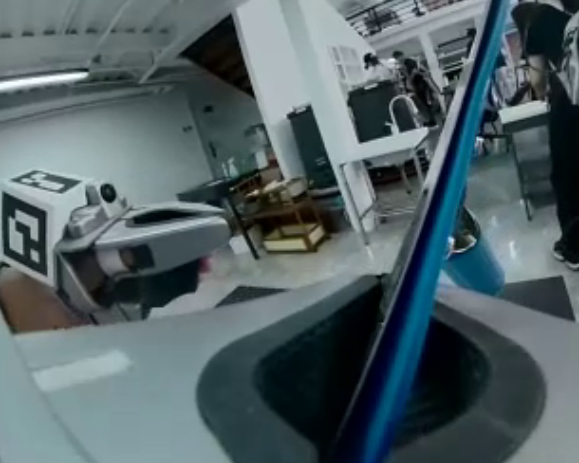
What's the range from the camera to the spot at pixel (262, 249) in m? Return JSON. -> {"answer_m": 3.41}
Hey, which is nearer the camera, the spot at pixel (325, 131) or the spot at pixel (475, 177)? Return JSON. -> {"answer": "spot at pixel (475, 177)"}
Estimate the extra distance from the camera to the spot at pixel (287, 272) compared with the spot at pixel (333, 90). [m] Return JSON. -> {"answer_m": 0.38}
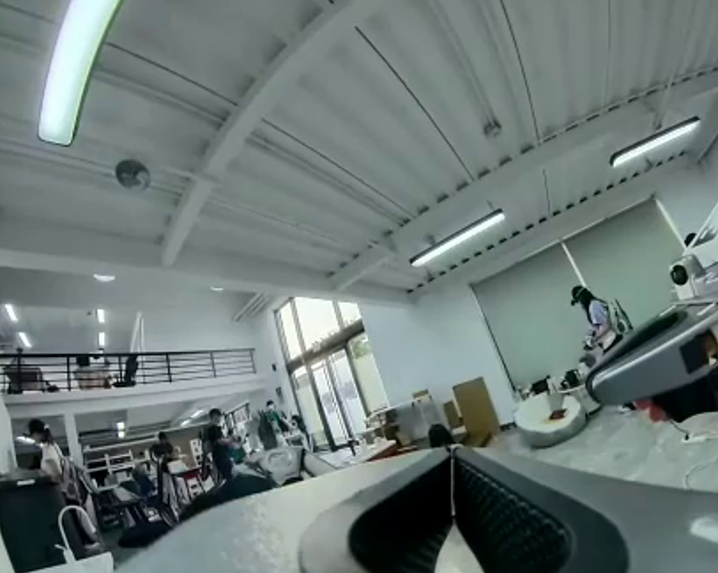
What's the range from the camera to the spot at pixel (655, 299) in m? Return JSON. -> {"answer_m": 2.45}
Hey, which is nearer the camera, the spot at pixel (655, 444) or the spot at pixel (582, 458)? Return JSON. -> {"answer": "spot at pixel (655, 444)"}
